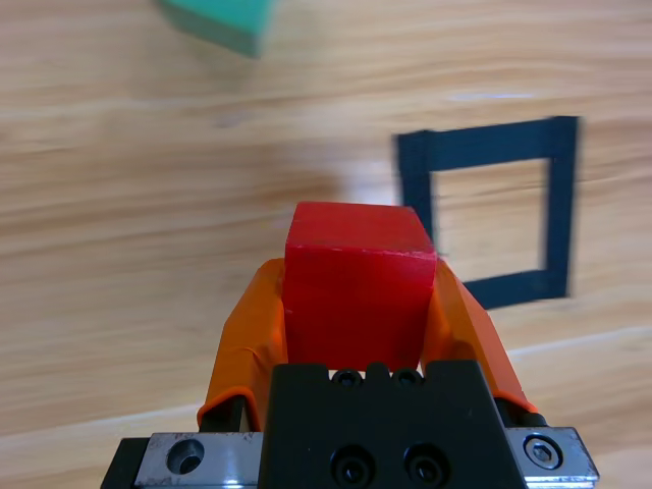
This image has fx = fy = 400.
distance camera to the green cube located at x=220, y=23 (inches):
5.7
distance camera to the spot at x=590, y=188 (inches):
8.6
distance camera to the red cube located at x=356, y=288 (inches):
4.3
distance camera to the spot at x=341, y=423 (inches):
2.7
distance camera to the spot at x=582, y=384 (inches):
9.9
